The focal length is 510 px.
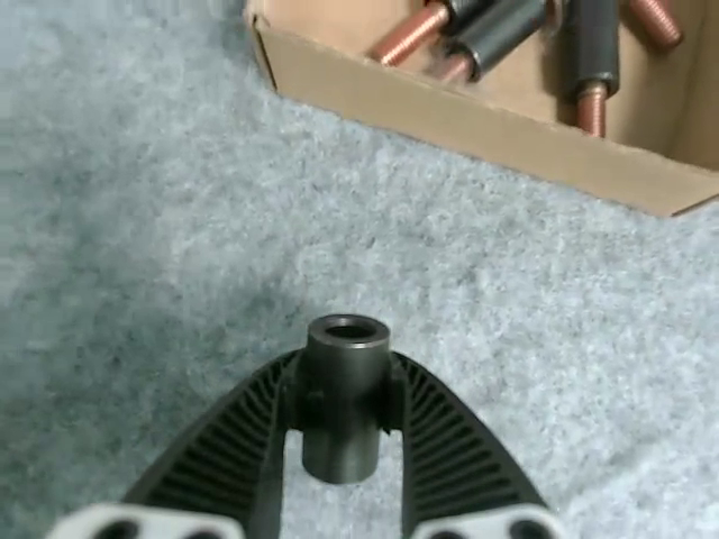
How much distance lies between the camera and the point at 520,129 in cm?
15.1

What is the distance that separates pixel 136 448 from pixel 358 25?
0.161 metres

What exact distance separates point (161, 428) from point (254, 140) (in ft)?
0.323

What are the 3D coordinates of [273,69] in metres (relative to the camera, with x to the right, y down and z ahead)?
(-0.032, -0.065, 0.165)

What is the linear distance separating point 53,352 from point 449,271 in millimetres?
128

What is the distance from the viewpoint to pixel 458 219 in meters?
0.173

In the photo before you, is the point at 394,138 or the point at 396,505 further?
the point at 394,138

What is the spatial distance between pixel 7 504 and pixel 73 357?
46 mm

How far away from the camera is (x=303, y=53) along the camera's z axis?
0.493ft

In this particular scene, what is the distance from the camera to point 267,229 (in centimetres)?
17.0

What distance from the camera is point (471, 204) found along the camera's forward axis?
0.174 meters

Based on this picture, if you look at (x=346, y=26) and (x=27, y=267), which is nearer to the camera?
(x=27, y=267)

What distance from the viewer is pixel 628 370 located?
6.43 inches

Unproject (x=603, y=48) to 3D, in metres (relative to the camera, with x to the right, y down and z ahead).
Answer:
(0.077, -0.074, 0.170)

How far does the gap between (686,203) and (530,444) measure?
0.297 ft

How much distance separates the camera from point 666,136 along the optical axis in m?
0.180

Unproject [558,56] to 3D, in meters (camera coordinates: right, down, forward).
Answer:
(0.069, -0.078, 0.187)

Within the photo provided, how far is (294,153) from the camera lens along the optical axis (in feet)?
0.578

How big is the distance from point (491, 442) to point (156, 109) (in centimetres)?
15.6

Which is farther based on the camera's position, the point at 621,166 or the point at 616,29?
the point at 616,29

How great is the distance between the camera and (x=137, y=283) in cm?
16.4
